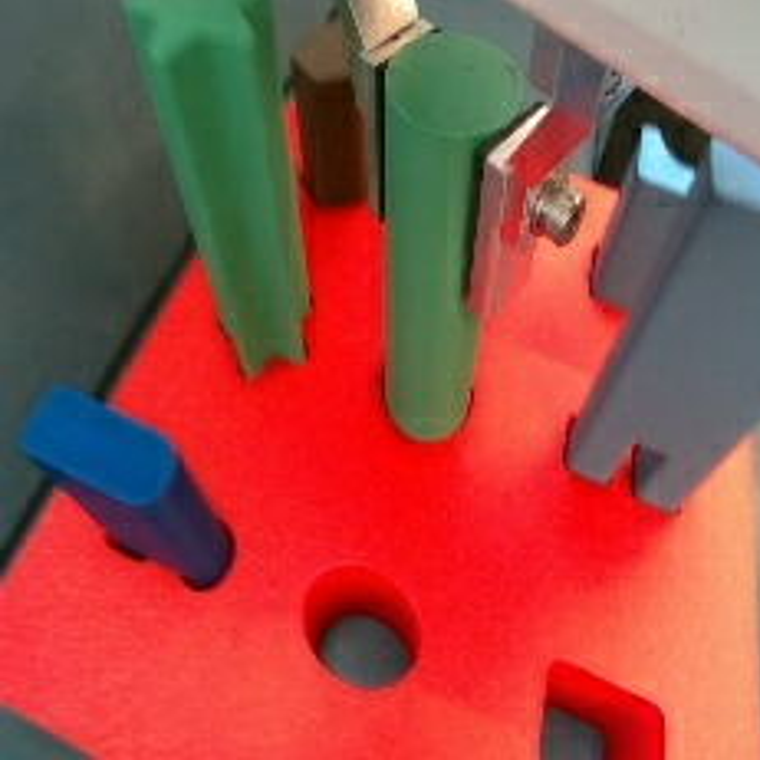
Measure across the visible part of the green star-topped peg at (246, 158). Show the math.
Physical span ≈ 3.0 cm
Edges: (180, 179), (287, 146)
Apparent span = √((287 - 180)² + (179 - 146)²) = 112 px
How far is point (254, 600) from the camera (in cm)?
16.1
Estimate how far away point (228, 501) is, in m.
0.17
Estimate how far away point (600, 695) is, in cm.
16.5
